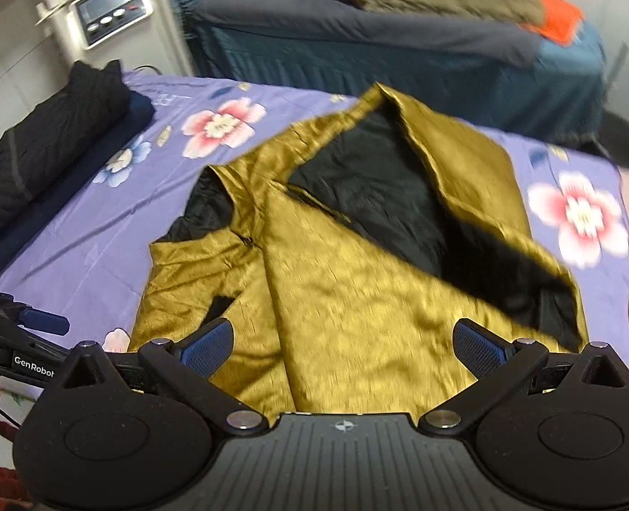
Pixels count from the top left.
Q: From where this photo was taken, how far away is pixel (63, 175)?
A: 46.6 cm
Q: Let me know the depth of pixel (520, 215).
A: 31.5 cm
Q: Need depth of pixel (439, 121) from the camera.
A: 35.4 cm
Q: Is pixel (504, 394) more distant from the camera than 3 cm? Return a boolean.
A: True
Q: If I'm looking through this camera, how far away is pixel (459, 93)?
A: 72.7 cm
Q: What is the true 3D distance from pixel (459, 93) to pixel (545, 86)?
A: 22.9 cm
